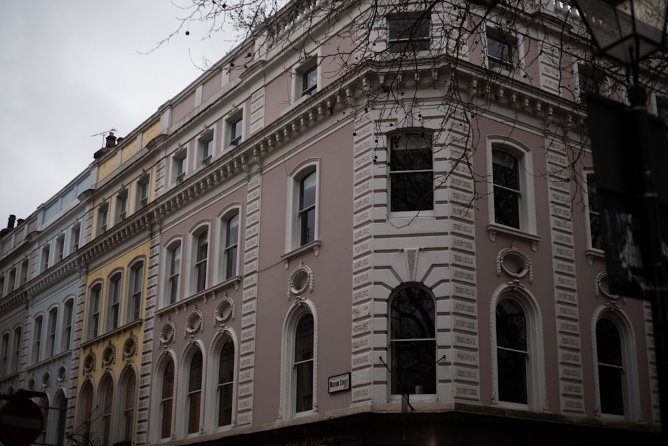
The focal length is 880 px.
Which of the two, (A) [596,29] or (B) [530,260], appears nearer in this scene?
(A) [596,29]

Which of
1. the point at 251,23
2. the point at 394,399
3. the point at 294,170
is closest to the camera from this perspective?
the point at 251,23

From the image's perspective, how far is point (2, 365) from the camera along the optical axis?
44188 mm

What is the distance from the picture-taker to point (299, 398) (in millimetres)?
22672

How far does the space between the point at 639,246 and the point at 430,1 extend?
24.2 ft

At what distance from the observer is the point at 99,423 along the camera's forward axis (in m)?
32.1

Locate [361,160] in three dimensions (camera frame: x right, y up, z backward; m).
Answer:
(0.69, 1.55, -22.03)

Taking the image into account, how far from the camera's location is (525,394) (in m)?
21.0

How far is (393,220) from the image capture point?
21.1m

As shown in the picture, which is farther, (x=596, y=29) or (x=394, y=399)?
(x=394, y=399)

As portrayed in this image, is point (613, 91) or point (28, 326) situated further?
point (28, 326)

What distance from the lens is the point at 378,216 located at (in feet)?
69.5

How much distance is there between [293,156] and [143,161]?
35.1 feet

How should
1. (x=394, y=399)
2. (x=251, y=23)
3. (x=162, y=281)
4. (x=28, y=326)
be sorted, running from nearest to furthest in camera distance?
1. (x=251, y=23)
2. (x=394, y=399)
3. (x=162, y=281)
4. (x=28, y=326)

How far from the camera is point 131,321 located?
1248 inches

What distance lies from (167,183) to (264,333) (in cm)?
967

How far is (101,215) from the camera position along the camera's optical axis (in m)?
36.8

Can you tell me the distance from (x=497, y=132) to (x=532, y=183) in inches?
63.5

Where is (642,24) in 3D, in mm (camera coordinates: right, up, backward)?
(2488, 1598, -7125)

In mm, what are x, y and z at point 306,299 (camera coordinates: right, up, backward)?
(-694, -1970, -22688)

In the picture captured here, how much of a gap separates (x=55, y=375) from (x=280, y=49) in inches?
716

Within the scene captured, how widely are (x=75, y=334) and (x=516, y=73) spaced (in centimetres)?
2116

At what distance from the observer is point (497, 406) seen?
1997cm
